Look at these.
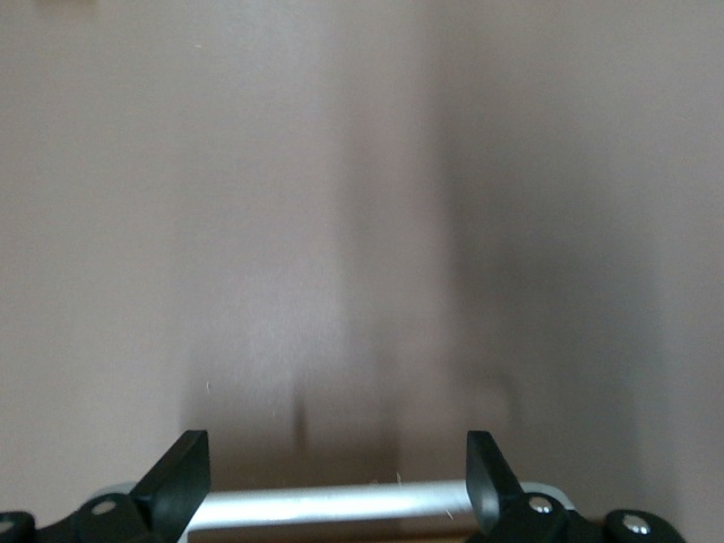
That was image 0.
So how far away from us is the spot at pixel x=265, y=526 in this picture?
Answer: That's 32.9 cm.
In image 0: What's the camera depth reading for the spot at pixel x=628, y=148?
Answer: That's 34.7 cm.
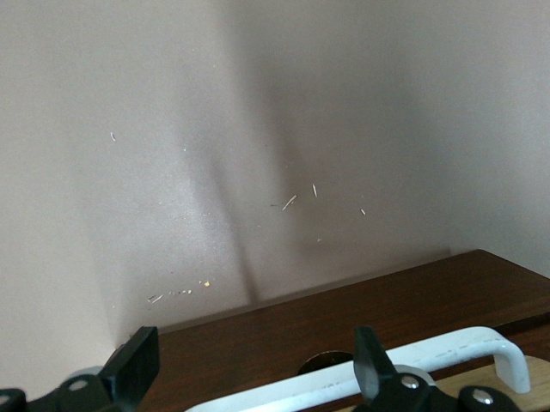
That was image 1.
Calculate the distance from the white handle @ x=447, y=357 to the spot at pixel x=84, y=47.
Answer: It comes to 30.5 cm.
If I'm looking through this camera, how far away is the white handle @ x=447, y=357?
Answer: It's roughly 14.4 cm from the lens.
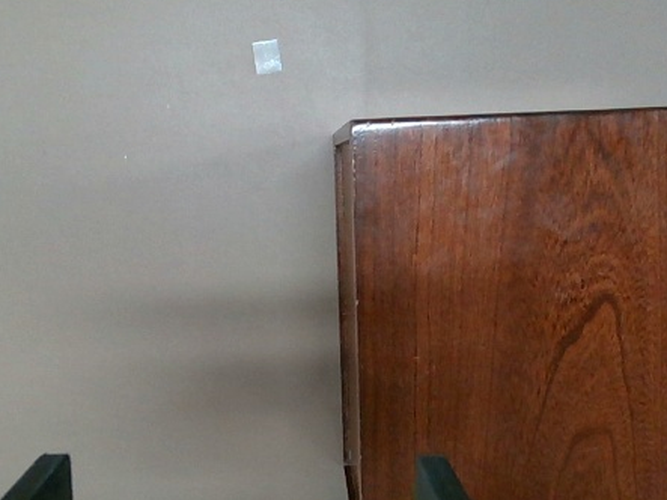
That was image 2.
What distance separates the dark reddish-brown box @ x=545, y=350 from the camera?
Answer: Looks like 38.2 cm.
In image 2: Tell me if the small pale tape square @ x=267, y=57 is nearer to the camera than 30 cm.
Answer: no
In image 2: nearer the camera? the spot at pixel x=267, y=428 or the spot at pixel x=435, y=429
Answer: The spot at pixel x=435, y=429, it seems.
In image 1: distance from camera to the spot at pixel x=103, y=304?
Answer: Close to 28.3 cm.
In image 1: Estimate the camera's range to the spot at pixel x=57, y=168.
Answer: It's 26.0 cm away.
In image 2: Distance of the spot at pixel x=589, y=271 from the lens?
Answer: About 37.6 cm from the camera.
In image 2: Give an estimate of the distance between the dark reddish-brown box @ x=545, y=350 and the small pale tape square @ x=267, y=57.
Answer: The distance is about 35.1 cm.
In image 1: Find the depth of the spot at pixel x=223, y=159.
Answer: 27.1 cm, roughly.
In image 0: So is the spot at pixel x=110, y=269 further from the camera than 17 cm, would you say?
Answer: yes
